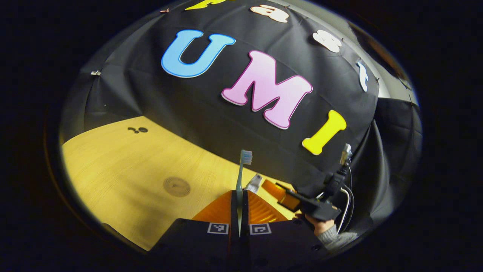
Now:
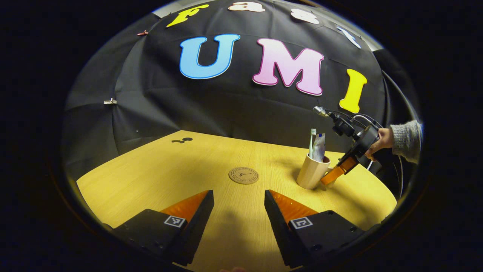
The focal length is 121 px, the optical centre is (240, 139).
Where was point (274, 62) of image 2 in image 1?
[253, 81]
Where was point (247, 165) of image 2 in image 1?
[184, 177]
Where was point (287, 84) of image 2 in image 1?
[255, 108]
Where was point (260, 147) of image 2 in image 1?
[204, 159]
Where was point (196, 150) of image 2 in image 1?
[146, 145]
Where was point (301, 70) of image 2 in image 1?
[277, 98]
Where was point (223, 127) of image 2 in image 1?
[180, 127]
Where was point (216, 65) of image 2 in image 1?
[195, 65]
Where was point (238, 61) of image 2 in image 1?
[219, 69]
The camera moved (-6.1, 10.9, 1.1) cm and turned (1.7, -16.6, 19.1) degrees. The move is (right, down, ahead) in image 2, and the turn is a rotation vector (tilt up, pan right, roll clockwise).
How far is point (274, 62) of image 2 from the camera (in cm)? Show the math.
Match in image 1: (253, 81)
Lens distortion: too large to triangulate
Estimated depth ≈ 43.8 cm
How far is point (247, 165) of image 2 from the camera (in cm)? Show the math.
Match in image 1: (184, 177)
Lens distortion: too large to triangulate
Estimated depth ≈ 40.4 cm
